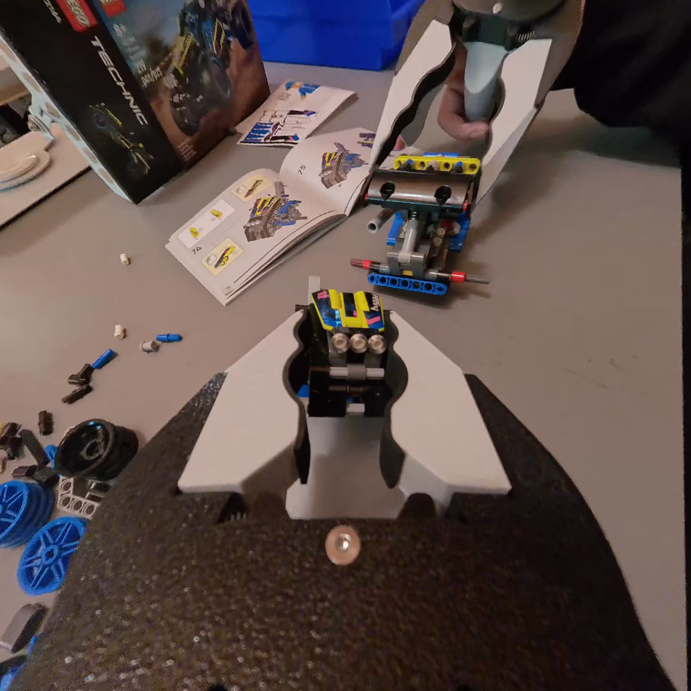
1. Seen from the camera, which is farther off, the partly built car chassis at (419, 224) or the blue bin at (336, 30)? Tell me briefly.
Probably the blue bin.
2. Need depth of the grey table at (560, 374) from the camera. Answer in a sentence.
It's roughly 6.9 in from the lens.
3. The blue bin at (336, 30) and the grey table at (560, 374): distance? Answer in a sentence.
That's roughly 20.8 in.
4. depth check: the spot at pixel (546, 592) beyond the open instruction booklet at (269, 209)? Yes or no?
no
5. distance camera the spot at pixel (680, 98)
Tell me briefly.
8.8 in, roughly.
